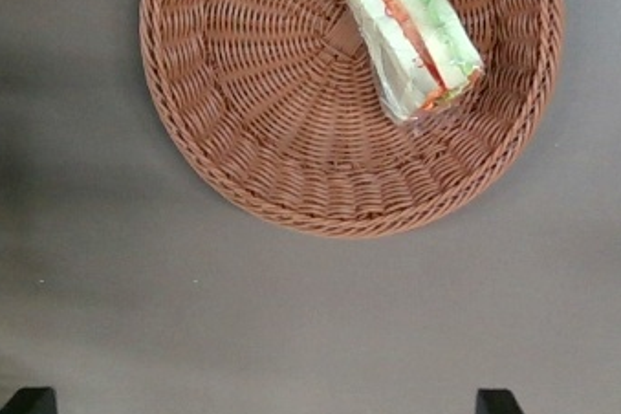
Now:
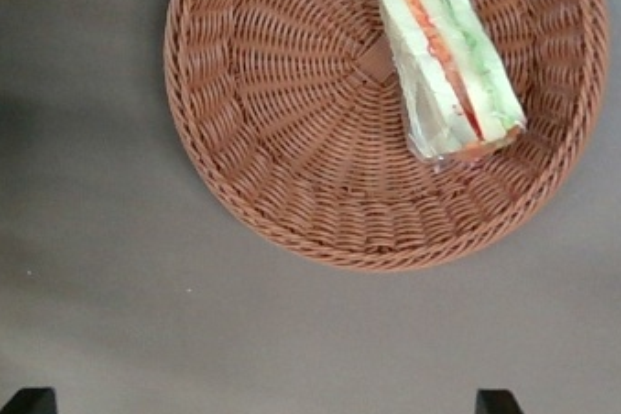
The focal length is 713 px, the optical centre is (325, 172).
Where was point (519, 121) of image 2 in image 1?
[479, 68]
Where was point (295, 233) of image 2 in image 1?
[287, 209]
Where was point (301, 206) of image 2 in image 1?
[291, 183]
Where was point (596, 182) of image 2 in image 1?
[574, 128]
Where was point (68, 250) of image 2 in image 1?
[76, 254]
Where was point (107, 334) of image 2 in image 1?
[122, 333]
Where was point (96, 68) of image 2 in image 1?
[82, 76]
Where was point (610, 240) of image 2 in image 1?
[597, 185]
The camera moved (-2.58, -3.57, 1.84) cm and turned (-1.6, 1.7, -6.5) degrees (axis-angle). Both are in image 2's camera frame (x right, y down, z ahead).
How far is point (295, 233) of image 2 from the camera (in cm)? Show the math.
Match in image 1: (287, 209)
Lens distortion: small
Without the rotation = (287, 209) rotated by (1.6, -1.7, 6.5) degrees = (263, 183)
Parallax in y = 183 − 233 = -50 px
Pixels from centre = 183 − 172 = 11 px
Depth = (focal length × move down − pixels from centre × move ahead) ÷ parallax = (713 × (-3.57) − 11 × 1.84) ÷ (-50) = (-2545.41 − 20.24) ÷ (-50) = -2565.65 ÷ (-50) = 51.3 cm
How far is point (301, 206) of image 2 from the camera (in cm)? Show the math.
Match in image 1: (291, 183)
Lens distortion: small
Without the rotation = (291, 183) rotated by (1.6, -1.7, 6.5) degrees = (270, 158)
Parallax in y = 158 − 206 = -48 px
Pixels from centre = 158 − 172 = -14 px
Depth = (focal length × move down − pixels from centre × move ahead) ÷ parallax = (713 × (-3.57) − (-14) × 1.84) ÷ (-48) = (-2545.41 − (-25.76)) ÷ (-48) = -2519.65 ÷ (-48) = 52.5 cm
